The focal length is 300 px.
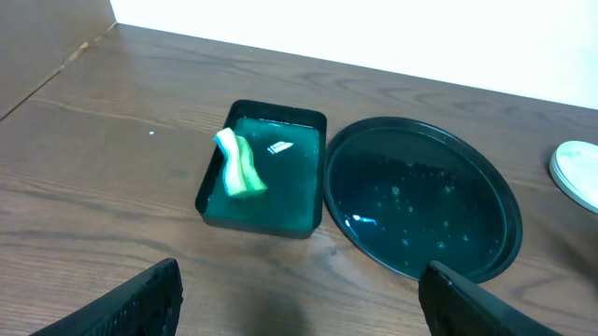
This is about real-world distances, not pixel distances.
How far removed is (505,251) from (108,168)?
2.176ft

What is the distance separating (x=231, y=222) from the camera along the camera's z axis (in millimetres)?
450

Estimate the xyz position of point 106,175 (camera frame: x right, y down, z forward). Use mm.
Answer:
(-321, 11, 494)

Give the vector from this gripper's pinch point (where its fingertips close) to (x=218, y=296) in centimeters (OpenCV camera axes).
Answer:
(-10.9, 13.6, 30.3)

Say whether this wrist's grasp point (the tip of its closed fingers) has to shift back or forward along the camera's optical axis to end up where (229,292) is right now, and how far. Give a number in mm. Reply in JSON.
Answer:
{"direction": "forward", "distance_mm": 308}

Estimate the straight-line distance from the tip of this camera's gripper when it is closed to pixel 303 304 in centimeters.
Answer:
34.5

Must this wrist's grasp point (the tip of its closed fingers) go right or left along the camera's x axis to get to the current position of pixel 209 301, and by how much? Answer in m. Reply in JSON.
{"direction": "left", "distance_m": 0.119}

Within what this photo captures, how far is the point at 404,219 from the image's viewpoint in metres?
0.509

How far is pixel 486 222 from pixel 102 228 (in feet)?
2.028

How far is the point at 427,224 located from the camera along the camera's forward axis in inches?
19.97

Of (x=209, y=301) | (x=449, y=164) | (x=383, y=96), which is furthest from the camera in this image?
(x=383, y=96)

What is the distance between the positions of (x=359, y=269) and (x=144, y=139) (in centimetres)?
43.8

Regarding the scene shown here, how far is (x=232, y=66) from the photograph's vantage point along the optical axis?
2.415ft

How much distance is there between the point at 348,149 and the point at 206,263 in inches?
12.96

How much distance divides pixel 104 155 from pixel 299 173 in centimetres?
33.9

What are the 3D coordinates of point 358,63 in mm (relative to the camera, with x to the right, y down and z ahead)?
(152, -279, 810)

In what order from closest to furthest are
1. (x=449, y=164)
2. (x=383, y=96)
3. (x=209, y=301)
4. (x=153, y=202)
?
(x=209, y=301)
(x=153, y=202)
(x=449, y=164)
(x=383, y=96)

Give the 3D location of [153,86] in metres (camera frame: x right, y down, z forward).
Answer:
(-0.319, -0.177, 0.652)

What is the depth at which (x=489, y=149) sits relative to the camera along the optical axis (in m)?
0.663

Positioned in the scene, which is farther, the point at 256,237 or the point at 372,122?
the point at 372,122

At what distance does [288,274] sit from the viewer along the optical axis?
0.430 metres

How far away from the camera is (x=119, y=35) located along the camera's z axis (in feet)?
2.509

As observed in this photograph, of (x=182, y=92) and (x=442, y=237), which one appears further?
(x=182, y=92)

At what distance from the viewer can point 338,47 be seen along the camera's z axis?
2.555ft

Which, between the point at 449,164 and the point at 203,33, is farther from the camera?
the point at 203,33

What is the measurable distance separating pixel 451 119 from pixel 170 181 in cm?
62.7

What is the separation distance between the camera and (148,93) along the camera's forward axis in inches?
25.04
